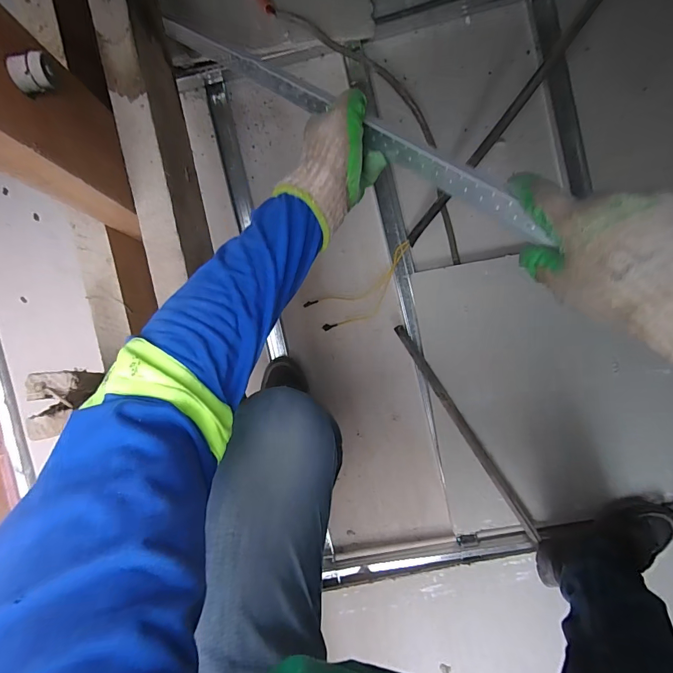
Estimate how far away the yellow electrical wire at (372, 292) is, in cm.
91.3
